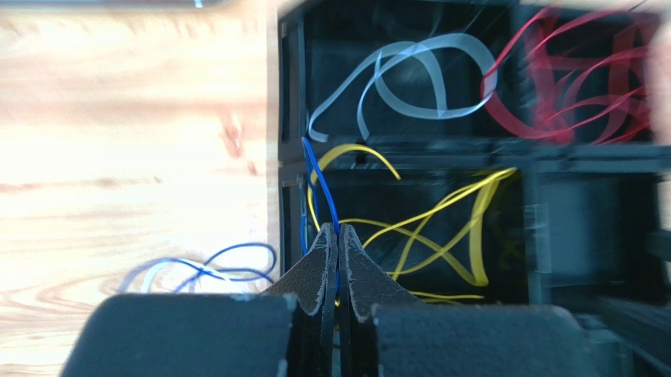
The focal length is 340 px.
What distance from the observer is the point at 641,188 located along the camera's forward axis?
0.309m

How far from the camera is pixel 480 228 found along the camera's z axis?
0.284 metres

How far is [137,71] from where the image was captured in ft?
0.913

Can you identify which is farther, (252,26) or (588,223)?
(588,223)

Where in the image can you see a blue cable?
(323, 182)

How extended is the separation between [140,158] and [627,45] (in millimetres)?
425

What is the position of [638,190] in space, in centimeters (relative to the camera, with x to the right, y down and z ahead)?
(27.5, -0.1, 31.1)

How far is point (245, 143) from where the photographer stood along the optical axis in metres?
0.287

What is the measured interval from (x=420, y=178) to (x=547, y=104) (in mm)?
158

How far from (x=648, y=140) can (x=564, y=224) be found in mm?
102

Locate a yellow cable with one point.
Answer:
(477, 250)

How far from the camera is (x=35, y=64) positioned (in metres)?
0.267

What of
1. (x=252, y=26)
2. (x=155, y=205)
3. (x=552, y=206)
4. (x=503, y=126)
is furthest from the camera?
(x=552, y=206)

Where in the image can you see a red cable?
[575, 86]

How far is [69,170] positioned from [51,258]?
0.069 metres

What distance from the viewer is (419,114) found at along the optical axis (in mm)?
306

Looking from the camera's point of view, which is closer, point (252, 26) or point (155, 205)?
point (155, 205)

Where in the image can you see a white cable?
[410, 78]

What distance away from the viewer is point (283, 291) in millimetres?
78

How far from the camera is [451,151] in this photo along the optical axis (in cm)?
22.5

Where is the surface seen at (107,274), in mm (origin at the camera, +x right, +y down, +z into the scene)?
(-181, 64, 263)
